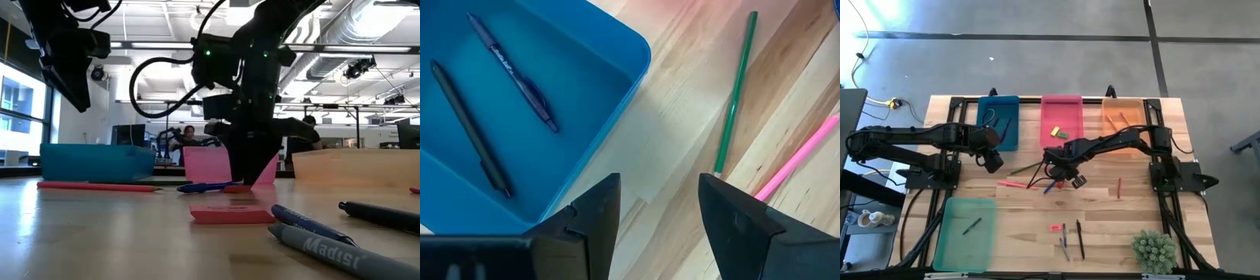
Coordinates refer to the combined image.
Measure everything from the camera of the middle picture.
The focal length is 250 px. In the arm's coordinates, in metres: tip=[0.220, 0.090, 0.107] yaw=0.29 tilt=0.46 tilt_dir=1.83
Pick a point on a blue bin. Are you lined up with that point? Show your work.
Blue bin: at (546, 101)
Going straight down, the gripper lands at: (651, 178)
Offset right in the image ≈ -0.098 m
Offset up in the image ≈ 0.071 m
Image right, in the arm's axes = (cos(yaw), sin(yaw)) = (cos(0.29), sin(0.29)) = (0.958, 0.286)
Image up, in the arm's axes = (-sin(yaw), cos(yaw)) = (-0.286, 0.958)
Move = offset right × image right + offset up × image up = -0.098 × (0.958, 0.286) + 0.071 × (-0.286, 0.958) = (-0.114, 0.040) m
Goal = tip + move = (0.220, 0.090) + (-0.114, 0.040) = (0.106, 0.130) m
Length of the move = √((-0.114)² + 0.040²) = 0.121 m
Lined up (within 0.02 m)? 0.121 ≥ 0.02, so no
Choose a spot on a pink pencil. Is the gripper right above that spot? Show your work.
Pink pencil: at (799, 156)
Going straight down, the gripper lands at: (651, 178)
Offset right in the image ≈ 0.138 m
Offset up in the image ≈ 0.019 m
Image right, in the arm's axes = (cos(yaw), sin(yaw)) = (cos(0.29), sin(0.29)) = (0.958, 0.286)
Image up, in the arm's axes = (-sin(yaw), cos(yaw)) = (-0.286, 0.958)
Move = offset right × image right + offset up × image up = 0.138 × (0.958, 0.286) + 0.019 × (-0.286, 0.958) = (0.127, 0.058) m
Goal = tip + move = (0.220, 0.090) + (0.127, 0.058) = (0.347, 0.148) m
Length of the move = √(0.127² + 0.058²) = 0.140 m
Lined up (within 0.02 m)? 0.140 ≥ 0.02, so no
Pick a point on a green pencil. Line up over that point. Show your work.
Green pencil: at (735, 92)
Going straight down, the gripper lands at: (651, 178)
Offset right in the image ≈ 0.081 m
Offset up in the image ≈ 0.079 m
Image right, in the arm's axes = (cos(yaw), sin(yaw)) = (cos(0.29), sin(0.29)) = (0.958, 0.286)
Image up, in the arm's axes = (-sin(yaw), cos(yaw)) = (-0.286, 0.958)
Move = offset right × image right + offset up × image up = 0.081 × (0.958, 0.286) + 0.079 × (-0.286, 0.958) = (0.055, 0.099) m
Goal = tip + move = (0.220, 0.090) + (0.055, 0.099) = (0.275, 0.189) m
Length of the move = √(0.055² + 0.099²) = 0.113 m
Lined up before the move (within 0.02 m)? 0.113 ≥ 0.02, so no
